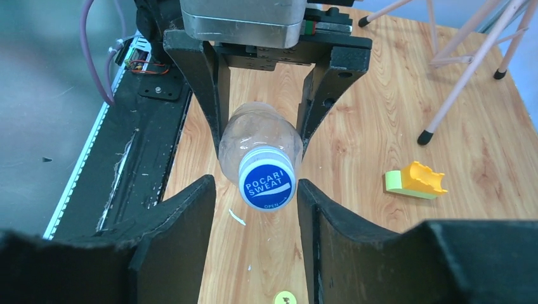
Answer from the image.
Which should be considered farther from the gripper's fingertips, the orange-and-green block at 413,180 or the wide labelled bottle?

The orange-and-green block.

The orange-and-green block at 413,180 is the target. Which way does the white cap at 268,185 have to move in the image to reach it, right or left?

Right.

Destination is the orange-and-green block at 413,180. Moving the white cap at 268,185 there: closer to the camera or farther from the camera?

Farther.

